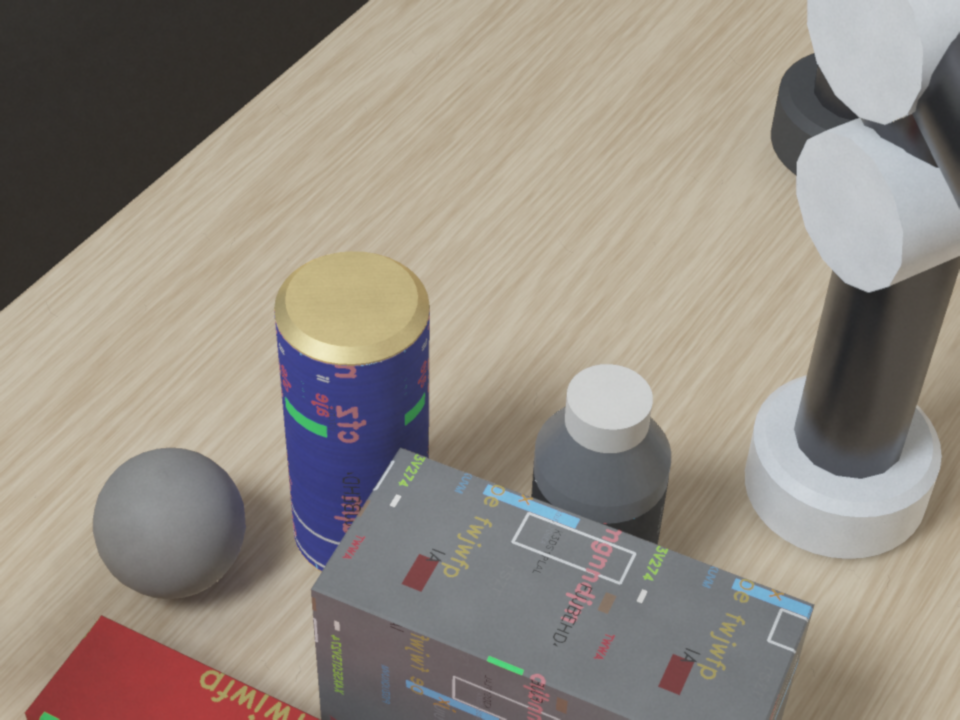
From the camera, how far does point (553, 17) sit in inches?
36.83

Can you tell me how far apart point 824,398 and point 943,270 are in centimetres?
8.0

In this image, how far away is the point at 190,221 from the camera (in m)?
0.828

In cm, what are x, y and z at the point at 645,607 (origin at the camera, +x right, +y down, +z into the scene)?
(5.3, 7.9, 58.0)

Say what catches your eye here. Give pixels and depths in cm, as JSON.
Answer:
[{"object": "can", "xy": [349, 386], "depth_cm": 60.7}]

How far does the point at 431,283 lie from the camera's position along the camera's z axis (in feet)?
2.643

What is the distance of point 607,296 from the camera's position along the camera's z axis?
0.803 meters

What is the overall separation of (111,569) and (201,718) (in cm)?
8.0

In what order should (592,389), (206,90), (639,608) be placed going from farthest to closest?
(206,90), (592,389), (639,608)

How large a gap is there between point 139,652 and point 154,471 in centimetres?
6.8

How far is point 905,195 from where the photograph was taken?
572 mm

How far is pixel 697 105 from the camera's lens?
0.892 m

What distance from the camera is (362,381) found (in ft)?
1.987

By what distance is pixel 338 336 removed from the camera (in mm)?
601

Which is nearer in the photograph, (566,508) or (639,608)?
(639,608)

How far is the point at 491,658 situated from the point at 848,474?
0.193m

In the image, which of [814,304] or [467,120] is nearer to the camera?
[814,304]

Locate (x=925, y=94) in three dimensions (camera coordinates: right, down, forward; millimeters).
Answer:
(134, -80, 541)
